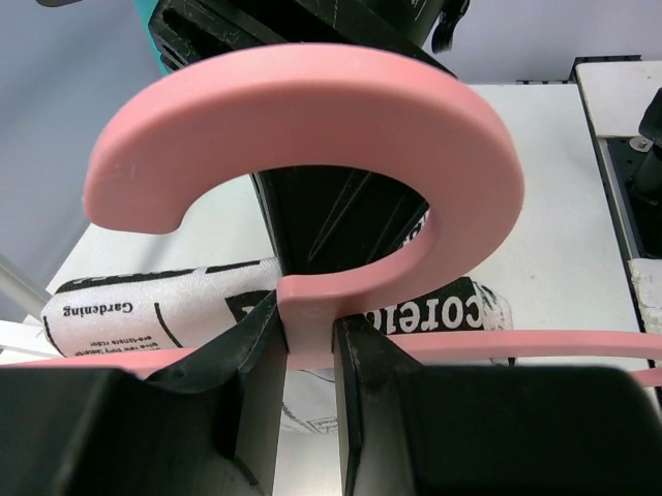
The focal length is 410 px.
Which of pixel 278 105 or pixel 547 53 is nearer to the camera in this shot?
pixel 278 105

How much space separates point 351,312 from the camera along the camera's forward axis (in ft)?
0.368

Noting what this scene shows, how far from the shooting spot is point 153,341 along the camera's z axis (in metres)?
0.147

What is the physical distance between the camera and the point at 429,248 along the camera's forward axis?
0.086 metres

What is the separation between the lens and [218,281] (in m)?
0.147

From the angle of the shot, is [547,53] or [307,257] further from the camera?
[547,53]

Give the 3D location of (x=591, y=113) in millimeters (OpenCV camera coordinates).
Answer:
(376, -201, 568)

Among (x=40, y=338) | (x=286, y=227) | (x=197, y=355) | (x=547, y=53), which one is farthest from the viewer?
(x=547, y=53)

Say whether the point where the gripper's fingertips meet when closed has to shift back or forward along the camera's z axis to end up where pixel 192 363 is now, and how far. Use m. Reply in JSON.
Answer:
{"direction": "back", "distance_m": 0.068}

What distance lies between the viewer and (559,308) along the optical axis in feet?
1.343

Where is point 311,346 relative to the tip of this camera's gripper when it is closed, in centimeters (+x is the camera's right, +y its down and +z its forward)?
(0.1, 1.3, -2.0)

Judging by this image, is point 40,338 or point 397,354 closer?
point 397,354

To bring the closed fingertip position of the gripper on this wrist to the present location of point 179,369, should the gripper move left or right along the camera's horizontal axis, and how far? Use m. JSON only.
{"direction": "left", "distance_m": 0.023}

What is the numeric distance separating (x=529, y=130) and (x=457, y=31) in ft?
0.709

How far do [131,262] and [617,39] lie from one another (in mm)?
792

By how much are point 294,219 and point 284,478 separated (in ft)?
0.967

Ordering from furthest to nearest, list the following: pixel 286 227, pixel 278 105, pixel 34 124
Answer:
pixel 34 124 > pixel 286 227 > pixel 278 105

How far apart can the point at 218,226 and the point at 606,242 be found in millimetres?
472

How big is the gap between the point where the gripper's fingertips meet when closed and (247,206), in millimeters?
439

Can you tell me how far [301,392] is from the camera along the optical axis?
20.9cm

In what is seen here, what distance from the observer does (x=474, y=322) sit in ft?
0.513

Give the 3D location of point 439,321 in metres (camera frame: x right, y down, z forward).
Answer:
(0.043, 0.026, 0.154)

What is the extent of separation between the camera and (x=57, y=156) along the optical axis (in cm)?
57.7

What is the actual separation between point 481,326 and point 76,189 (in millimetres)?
649

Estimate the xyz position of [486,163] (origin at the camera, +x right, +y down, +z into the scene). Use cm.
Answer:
(2.5, -1.4, 6.4)

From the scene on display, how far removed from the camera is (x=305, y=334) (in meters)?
0.122

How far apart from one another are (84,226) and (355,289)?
635 mm
